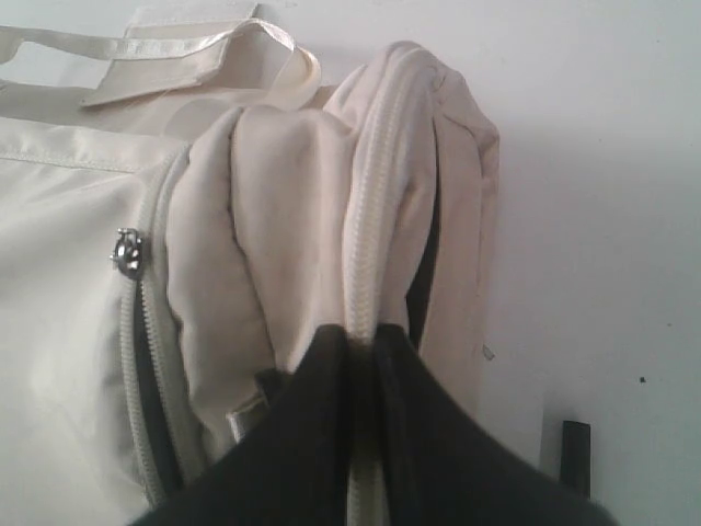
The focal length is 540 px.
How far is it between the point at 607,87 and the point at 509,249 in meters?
0.129

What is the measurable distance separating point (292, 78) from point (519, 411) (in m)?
0.259

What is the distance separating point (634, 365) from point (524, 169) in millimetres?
128

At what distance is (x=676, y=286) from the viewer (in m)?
0.293

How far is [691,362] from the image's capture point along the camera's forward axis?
27.7 centimetres

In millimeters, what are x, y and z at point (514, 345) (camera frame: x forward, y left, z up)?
(297, -90, -58)

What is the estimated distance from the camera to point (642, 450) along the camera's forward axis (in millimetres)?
266

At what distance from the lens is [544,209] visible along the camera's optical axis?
1.064 ft

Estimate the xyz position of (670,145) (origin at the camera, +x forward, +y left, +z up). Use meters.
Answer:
(0.325, -0.191, 0.056)

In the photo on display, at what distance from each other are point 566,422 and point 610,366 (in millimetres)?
39

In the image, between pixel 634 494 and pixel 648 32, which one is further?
pixel 648 32

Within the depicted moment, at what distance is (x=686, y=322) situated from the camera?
0.285 m

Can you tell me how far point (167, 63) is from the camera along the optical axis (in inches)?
16.13

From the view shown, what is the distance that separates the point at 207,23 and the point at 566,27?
270 millimetres

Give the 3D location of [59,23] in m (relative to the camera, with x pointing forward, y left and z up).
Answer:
(0.475, 0.253, 0.188)

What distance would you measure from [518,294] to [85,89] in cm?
34.9

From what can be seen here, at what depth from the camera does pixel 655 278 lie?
0.973ft

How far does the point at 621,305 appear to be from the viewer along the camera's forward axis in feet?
0.966

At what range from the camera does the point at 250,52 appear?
41.1cm
